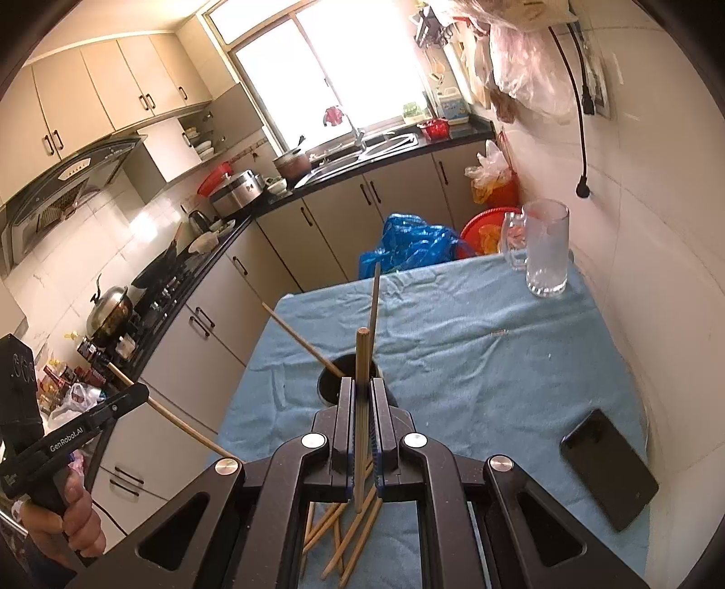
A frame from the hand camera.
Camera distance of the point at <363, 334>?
about 11.3 centimetres

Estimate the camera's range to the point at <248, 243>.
about 149.0 centimetres

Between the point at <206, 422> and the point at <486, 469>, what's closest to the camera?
the point at <486, 469>

